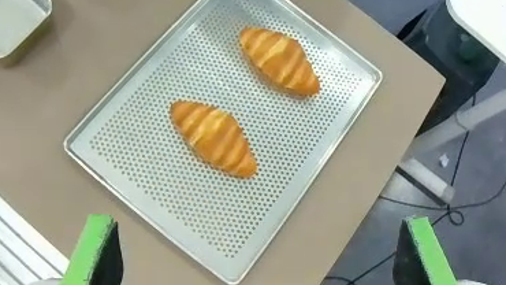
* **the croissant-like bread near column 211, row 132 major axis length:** 13.2 cm.
